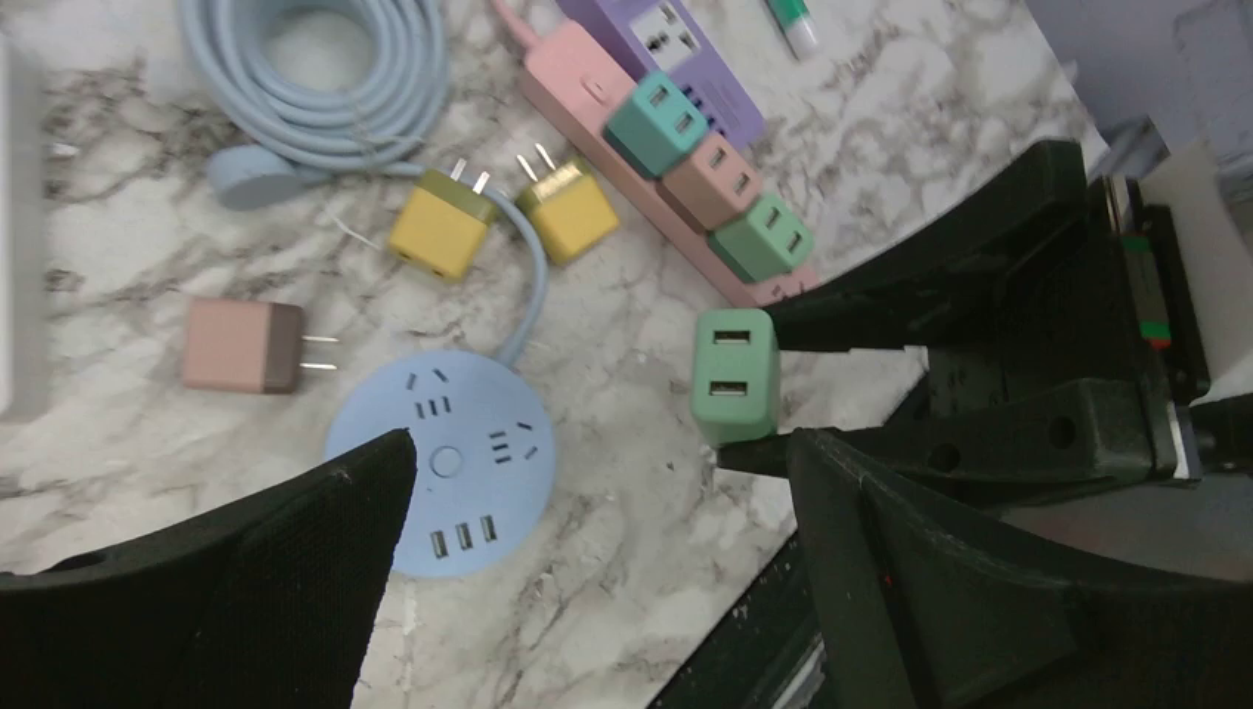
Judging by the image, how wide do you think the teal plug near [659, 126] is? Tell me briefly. About 47 mm, judging by the image.
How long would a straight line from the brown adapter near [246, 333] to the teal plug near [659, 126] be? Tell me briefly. Estimated: 213 mm.
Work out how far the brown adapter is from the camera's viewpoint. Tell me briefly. I'd say 278 mm.
